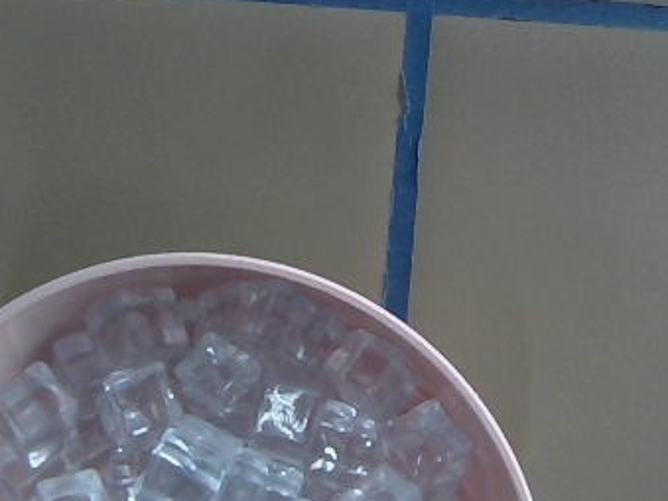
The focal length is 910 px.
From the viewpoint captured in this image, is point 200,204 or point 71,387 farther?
point 200,204

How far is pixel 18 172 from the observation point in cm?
36.7

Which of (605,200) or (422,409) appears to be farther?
(605,200)

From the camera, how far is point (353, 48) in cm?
35.1

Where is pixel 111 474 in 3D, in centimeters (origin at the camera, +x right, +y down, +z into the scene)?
(-7.3, 7.3, 31.2)

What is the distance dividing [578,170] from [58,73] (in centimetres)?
20.7

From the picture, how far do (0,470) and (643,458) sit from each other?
0.233 meters

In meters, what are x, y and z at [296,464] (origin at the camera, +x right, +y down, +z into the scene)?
(-0.012, 0.070, 0.308)

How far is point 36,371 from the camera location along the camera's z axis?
0.313 meters

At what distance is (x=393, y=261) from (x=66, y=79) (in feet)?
0.483

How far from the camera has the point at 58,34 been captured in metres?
0.362

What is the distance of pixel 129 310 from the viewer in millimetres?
305

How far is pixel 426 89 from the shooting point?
349mm

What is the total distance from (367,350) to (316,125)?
0.098 m

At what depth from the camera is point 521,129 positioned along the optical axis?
0.347 m

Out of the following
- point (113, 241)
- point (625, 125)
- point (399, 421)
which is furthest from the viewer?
point (113, 241)

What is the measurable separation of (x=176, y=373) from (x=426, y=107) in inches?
5.38

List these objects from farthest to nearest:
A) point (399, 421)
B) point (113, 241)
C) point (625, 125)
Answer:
point (113, 241) > point (625, 125) > point (399, 421)

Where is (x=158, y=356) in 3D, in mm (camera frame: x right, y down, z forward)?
(-57, 34, 307)

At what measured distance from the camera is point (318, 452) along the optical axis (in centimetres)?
30.8

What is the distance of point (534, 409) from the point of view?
353 mm

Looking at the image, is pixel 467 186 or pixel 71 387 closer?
pixel 71 387

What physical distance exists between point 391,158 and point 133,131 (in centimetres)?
10.2
